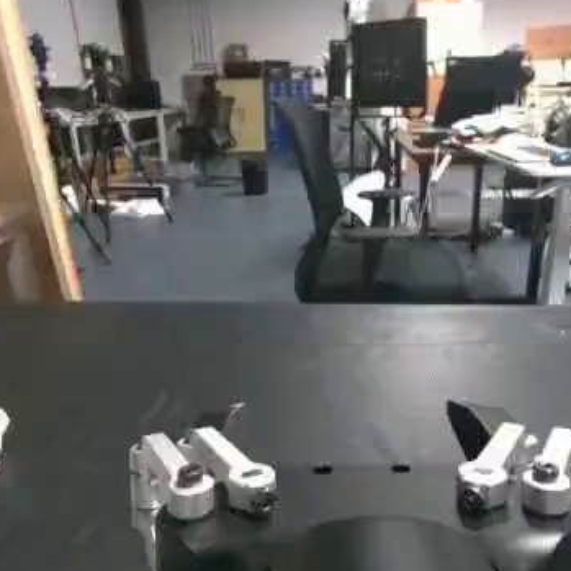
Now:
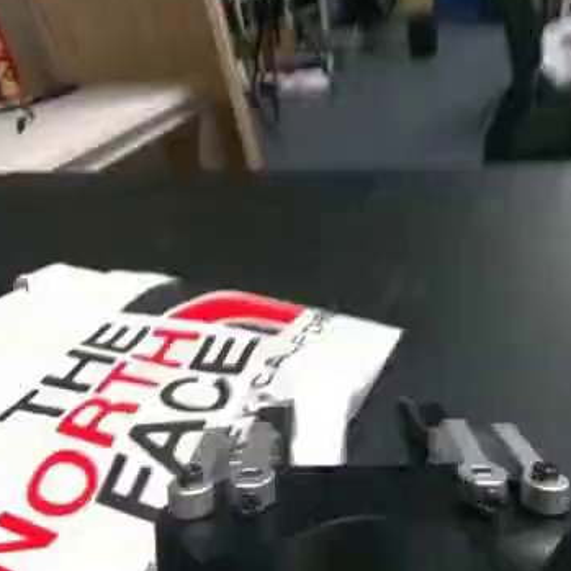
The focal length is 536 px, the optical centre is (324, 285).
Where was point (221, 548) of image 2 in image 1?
on the gripper
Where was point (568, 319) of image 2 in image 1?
[282, 425]
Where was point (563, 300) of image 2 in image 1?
[283, 410]
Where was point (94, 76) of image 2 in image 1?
out of view
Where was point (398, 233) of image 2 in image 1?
[170, 359]
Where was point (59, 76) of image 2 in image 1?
out of view
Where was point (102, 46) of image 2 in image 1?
out of view
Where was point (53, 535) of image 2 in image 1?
out of view
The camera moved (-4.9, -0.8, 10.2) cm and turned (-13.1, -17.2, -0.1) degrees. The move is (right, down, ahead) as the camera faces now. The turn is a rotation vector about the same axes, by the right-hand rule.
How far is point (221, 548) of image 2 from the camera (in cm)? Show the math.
Match in image 1: it moves with the camera, so can't triangulate
Estimated depth ≈ 11.8 cm
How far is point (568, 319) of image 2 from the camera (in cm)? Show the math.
Match in image 1: (282, 425)
Lens distortion: small
Without the rotation = (282, 425) rotated by (13.1, 17.2, 0.1) degrees = (444, 300)
Shift in x = 444 − 568 = -124 px
Pixels from centre = 444 − 324 = 120 px
Depth = (focal length × move right − pixels from centre × move ahead) / shift = (536 × (-4.9) − 120 × 10.2) / (-124) = (-2626.4 − 1224) / (-124) = -3850.4 / (-124) = 31.1 cm
